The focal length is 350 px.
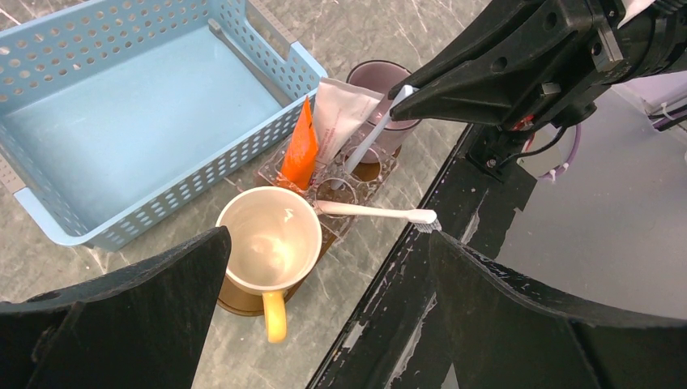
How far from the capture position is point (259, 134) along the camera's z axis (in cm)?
36.7

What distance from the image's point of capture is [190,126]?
41.3cm

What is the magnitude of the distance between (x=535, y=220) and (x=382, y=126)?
343 mm

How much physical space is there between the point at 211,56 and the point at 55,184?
23.3 centimetres

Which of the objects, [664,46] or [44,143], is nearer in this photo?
[664,46]

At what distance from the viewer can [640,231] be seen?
54.5 cm

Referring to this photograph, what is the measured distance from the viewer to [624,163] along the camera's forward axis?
591mm

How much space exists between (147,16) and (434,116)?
0.357m

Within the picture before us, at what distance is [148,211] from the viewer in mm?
316

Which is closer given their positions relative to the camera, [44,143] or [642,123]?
[44,143]

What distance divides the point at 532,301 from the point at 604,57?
150 mm

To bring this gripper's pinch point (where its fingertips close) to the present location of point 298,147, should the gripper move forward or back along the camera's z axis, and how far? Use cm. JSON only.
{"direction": "forward", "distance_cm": 12.8}

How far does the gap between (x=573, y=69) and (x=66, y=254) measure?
17.42 inches

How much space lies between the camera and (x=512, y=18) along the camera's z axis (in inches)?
7.49

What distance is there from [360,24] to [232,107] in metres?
0.254

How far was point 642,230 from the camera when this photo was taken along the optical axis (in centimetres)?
54.8

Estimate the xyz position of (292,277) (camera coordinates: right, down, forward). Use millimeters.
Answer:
(-39, 62, 270)

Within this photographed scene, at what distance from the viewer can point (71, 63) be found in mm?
374

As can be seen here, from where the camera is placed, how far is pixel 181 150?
0.399 m

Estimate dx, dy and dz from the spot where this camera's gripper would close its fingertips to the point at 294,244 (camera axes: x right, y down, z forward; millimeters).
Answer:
(-39, 27, 179)

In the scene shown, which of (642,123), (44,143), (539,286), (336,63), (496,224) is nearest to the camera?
(539,286)

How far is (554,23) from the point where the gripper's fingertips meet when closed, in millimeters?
152

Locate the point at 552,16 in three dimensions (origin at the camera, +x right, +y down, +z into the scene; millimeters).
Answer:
(102, -88, 169)

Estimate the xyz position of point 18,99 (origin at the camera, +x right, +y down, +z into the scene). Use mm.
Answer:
(-338, -102, 361)

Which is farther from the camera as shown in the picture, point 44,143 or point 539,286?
point 44,143

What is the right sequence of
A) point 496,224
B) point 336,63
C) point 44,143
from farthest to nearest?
1. point 336,63
2. point 496,224
3. point 44,143

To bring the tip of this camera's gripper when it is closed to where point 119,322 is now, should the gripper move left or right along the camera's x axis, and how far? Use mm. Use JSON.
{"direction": "left", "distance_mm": 44}
